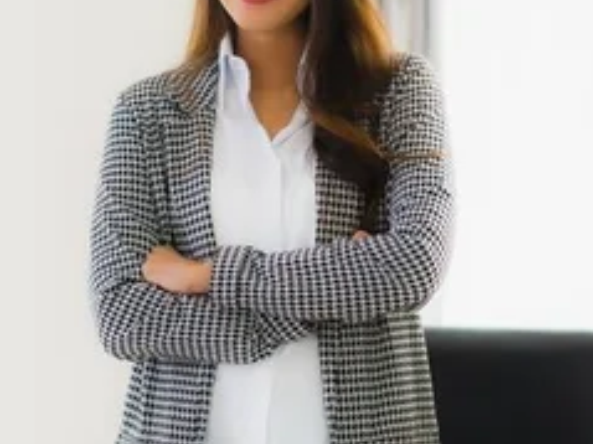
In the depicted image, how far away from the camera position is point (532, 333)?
2.57 m

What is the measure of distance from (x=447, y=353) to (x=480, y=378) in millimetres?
52

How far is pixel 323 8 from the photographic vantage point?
2404 millimetres

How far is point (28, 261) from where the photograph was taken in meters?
4.52

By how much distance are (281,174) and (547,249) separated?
1388 millimetres

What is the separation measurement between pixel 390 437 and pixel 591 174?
1436 millimetres

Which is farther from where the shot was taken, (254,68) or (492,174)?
(492,174)

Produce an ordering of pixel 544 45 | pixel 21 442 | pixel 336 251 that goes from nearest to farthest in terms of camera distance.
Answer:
pixel 336 251 → pixel 544 45 → pixel 21 442

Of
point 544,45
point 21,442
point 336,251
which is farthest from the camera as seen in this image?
point 21,442

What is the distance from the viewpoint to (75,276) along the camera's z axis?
14.9 feet

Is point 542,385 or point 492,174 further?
point 492,174

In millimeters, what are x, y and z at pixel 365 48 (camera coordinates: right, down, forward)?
(79, -199, 2415)

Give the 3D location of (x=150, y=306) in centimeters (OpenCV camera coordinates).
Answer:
(-16, 9, 234)

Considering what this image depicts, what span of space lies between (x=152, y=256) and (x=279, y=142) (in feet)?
0.64

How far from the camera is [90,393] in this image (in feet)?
14.9

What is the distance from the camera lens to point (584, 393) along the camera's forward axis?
8.16 feet

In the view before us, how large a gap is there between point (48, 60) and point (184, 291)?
89.0 inches

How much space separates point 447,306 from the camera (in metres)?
3.97

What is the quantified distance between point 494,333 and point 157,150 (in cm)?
48

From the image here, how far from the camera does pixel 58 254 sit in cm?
453

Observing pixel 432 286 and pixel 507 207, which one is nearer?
pixel 432 286

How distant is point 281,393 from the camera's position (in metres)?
2.29

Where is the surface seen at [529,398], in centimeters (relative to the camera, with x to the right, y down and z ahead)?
(28, 21, 253)
